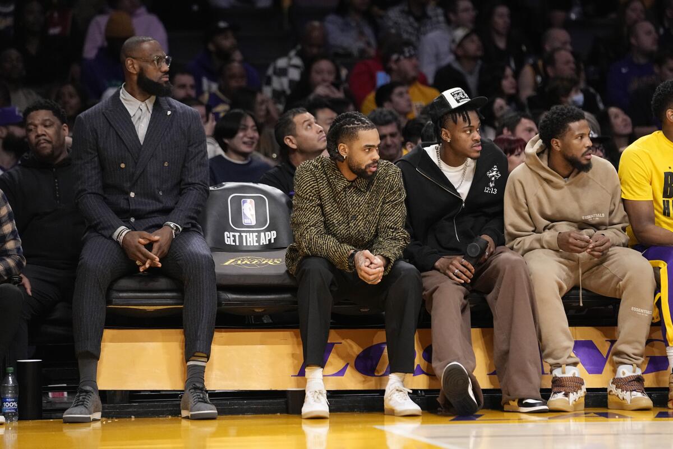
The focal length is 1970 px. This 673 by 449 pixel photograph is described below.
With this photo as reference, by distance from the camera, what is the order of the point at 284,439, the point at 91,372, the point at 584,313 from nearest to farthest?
the point at 284,439 < the point at 91,372 < the point at 584,313

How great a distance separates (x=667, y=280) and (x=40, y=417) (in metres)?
3.48

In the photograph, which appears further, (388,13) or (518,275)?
(388,13)

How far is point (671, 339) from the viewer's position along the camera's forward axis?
10.6 meters

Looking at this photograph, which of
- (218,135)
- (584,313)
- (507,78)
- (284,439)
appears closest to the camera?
(284,439)

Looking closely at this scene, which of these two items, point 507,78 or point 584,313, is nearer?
point 584,313

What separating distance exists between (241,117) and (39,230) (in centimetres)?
295

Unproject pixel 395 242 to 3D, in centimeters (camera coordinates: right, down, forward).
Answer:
(32, 9, 1051)

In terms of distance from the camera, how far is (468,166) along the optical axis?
11719mm

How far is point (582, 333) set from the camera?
11.2m

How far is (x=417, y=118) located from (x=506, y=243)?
3966mm

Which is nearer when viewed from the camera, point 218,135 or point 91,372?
point 91,372

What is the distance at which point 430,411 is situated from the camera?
1051cm

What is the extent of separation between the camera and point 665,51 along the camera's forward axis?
66.3 feet

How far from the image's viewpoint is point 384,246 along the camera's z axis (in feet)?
34.1

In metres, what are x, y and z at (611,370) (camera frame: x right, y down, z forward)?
(1.54, 0.82, 11.03)

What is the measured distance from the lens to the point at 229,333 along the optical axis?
35.2ft

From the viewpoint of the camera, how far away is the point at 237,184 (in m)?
11.8

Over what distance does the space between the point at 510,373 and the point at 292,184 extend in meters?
2.87

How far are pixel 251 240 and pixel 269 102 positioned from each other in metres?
5.86

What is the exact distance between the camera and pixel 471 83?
64.4 feet

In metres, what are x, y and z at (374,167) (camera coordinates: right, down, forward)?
(0.21, -0.31, 10.67)

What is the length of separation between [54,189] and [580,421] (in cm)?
397
